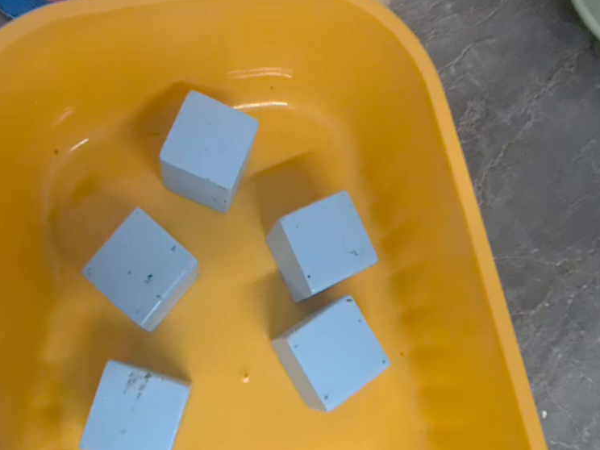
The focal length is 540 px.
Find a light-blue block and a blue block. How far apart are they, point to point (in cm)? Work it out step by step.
Light-blue block: at (139, 269), depth: about 19.2 cm
Blue block: at (322, 249), depth: about 20.4 cm
Difference in the image plane: about 6.6 cm
Depth difference = 20.4 - 19.2 = 1.2 cm
Straight-line distance = sqrt(difference in the image plane^2 + depth difference^2) = sqrt(6.6^2 + 1.2^2) = 6.7 cm
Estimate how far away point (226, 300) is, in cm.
22.4
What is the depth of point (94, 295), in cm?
21.7
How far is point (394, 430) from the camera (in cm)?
22.6
